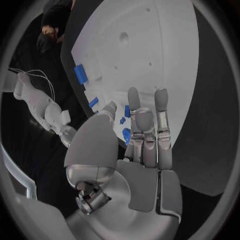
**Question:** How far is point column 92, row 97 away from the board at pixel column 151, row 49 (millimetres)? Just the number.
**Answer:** 256

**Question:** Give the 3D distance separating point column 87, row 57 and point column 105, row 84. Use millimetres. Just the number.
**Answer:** 80

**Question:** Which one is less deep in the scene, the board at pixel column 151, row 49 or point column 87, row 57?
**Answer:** board at pixel column 151, row 49

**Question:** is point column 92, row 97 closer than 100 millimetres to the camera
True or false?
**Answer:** False

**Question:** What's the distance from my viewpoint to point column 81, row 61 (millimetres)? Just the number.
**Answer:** 203

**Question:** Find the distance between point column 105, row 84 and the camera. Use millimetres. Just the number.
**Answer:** 189

